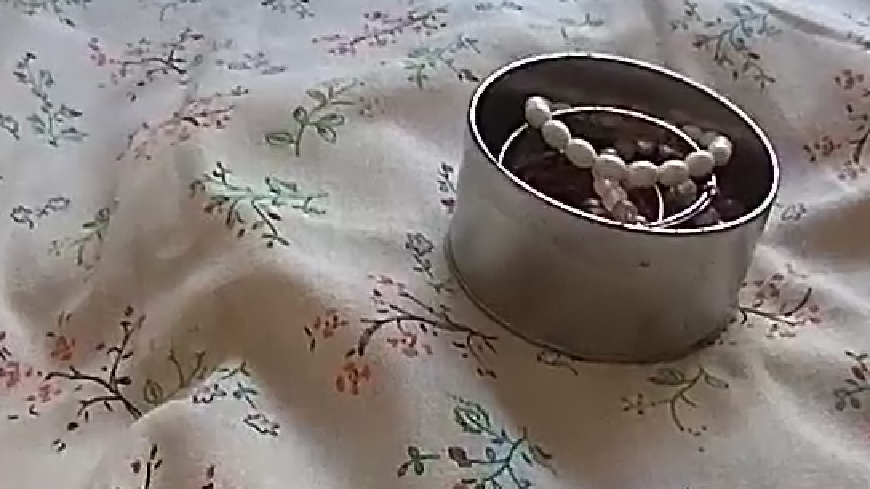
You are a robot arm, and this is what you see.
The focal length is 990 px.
Q1. Which way should the camera turn, left or right, for the round open metal tin @ (x=614, y=269) to still be visible after whatever is at the centre of the current view has left the frame?
A1. right

Q2. From which side should air be blown at the round open metal tin @ (x=614, y=269) to move it away from the photo's middle, left or right?
A2. left

